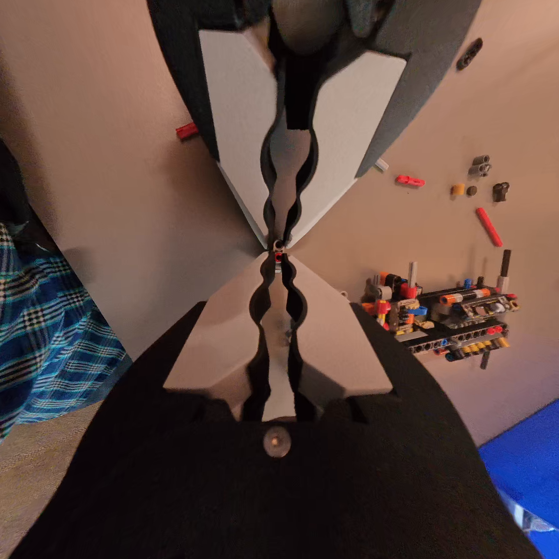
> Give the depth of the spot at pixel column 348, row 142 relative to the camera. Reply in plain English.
The spot at pixel column 348, row 142 sits about 3.6 inches away.
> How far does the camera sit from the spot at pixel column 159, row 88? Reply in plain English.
Close to 5.0 inches.
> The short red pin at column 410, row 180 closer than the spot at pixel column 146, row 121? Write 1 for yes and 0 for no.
0
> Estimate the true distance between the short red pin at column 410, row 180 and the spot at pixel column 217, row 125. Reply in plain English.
~5.8 inches
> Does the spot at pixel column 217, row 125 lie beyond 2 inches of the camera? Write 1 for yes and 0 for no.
1
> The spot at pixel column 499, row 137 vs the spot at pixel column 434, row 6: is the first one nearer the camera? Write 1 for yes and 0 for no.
0
